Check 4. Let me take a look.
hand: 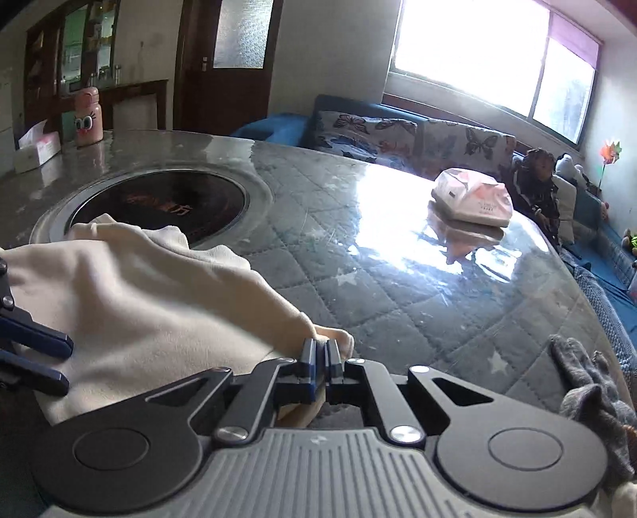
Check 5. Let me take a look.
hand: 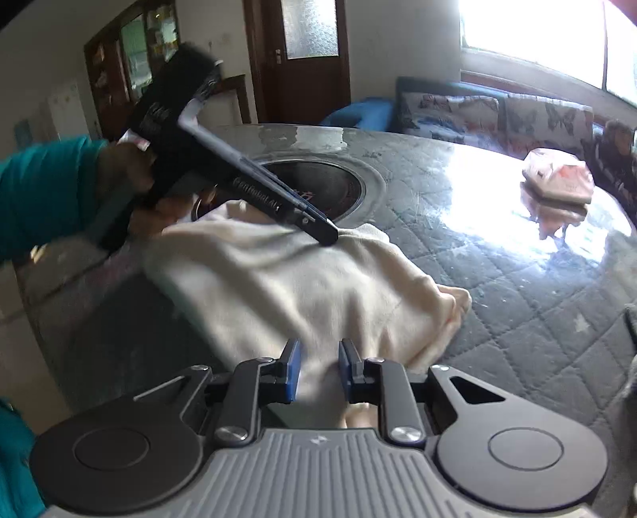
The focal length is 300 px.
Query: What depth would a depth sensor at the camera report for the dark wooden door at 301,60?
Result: 1.97 m
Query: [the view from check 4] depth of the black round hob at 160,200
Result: 0.32 m
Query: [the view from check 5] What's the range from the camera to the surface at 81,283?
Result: 0.27 m
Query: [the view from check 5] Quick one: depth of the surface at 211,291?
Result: 0.18 m
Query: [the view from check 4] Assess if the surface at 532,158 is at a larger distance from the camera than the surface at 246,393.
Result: Yep
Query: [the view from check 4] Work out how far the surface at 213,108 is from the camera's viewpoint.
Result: 2.06 m
